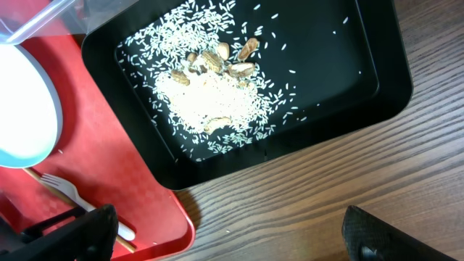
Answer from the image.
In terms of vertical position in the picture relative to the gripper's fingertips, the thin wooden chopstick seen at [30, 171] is further up.
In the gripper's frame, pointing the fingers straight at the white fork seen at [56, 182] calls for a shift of 25.5cm left and 14.0cm down.
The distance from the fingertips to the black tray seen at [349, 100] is 20.7cm.
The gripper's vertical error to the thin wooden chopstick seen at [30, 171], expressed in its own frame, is 12.6cm down.
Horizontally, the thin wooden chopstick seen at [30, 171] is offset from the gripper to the left.
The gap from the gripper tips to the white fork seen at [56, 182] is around 35.6cm.
